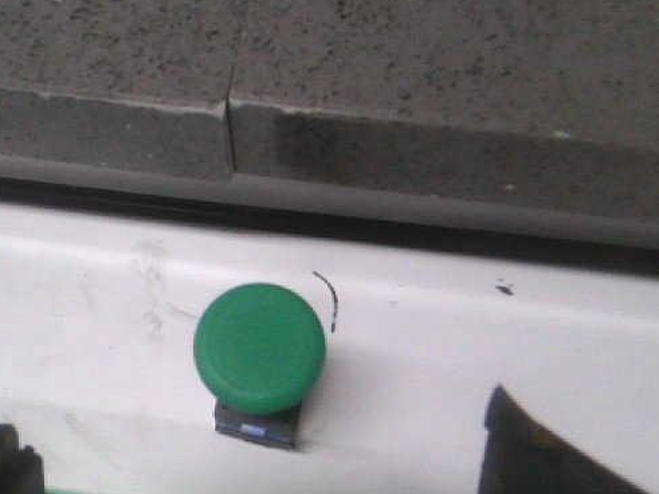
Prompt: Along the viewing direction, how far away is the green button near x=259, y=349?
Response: 18.7 centimetres

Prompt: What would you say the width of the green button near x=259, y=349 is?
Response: 3.8 centimetres

